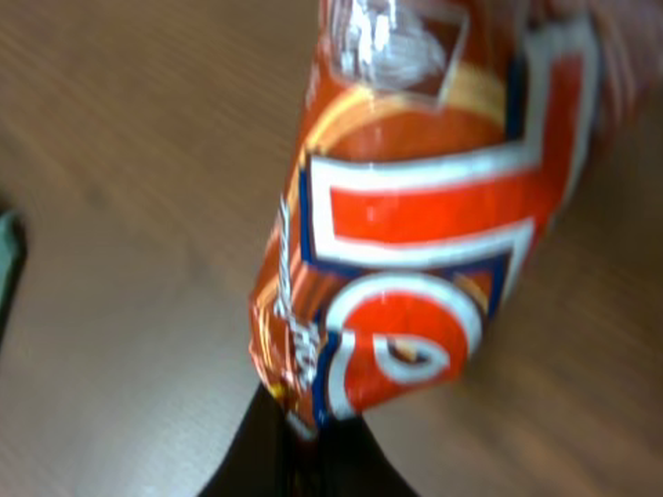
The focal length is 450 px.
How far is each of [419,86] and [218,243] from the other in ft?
0.686

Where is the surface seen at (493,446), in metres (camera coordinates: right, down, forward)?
(0.075, 0.092, 0.214)

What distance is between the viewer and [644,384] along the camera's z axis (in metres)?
0.210

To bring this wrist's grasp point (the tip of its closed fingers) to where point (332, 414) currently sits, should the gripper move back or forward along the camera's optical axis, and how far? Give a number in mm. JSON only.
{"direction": "back", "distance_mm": 29}

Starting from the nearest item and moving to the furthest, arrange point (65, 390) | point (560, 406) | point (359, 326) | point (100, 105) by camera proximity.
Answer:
point (359, 326)
point (560, 406)
point (65, 390)
point (100, 105)

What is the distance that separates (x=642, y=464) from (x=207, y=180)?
0.821 feet

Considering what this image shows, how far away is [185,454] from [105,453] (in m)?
0.049

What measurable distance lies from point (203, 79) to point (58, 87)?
0.105 meters

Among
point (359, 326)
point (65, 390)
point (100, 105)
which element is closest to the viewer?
point (359, 326)

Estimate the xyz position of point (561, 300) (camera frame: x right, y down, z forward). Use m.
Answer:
(0.107, 0.024, 0.219)

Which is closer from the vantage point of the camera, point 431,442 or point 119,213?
point 431,442

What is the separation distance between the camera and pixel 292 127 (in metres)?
0.251

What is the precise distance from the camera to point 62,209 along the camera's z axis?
0.875 ft

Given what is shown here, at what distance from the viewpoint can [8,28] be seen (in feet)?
0.962

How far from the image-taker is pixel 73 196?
267 mm

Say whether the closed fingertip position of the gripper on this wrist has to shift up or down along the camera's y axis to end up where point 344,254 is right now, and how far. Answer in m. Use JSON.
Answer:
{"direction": "up", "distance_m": 0.034}

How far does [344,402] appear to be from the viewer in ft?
0.214

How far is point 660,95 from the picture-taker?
0.740ft

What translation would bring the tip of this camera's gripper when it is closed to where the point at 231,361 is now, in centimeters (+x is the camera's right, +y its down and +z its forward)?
(-4.5, 2.6, 14.3)

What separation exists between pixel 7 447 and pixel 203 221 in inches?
7.13

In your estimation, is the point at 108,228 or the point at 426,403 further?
the point at 108,228

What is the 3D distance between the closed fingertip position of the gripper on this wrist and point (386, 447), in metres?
0.145

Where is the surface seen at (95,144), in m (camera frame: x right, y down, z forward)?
(-0.149, -0.066, 0.269)

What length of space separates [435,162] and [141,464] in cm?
25.2

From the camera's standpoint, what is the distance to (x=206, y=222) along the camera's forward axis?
0.823ft

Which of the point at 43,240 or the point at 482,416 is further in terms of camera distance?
the point at 43,240

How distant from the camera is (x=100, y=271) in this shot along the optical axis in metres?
0.257
